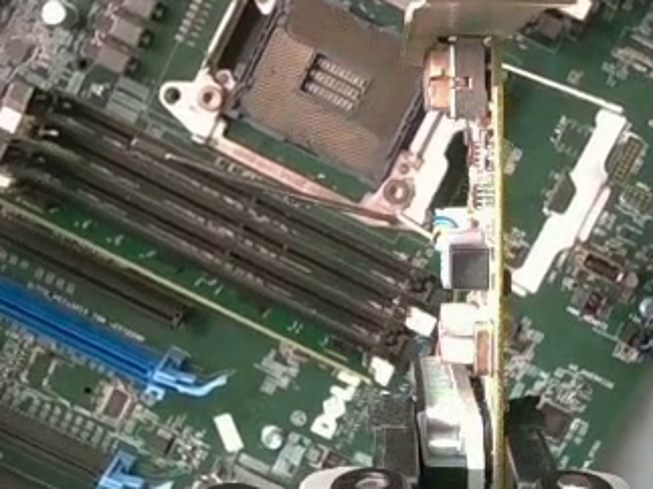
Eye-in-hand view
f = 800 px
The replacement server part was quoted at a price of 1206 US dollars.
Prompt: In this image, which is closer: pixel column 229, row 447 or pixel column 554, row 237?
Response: pixel column 554, row 237

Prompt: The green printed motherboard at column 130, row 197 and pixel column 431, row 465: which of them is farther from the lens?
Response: the green printed motherboard at column 130, row 197

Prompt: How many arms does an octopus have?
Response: An octopus has eight arms.

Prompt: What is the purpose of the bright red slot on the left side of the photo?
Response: The brightly coloured slot on the left side is blue, not red.

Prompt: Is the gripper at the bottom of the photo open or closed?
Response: Closed around a thin item

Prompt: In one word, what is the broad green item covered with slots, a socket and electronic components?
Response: Motherboard

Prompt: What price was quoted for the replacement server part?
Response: The quoted price was 1206 US dollars.

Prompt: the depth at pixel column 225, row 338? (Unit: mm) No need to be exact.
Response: Somewhere near 286 mm.

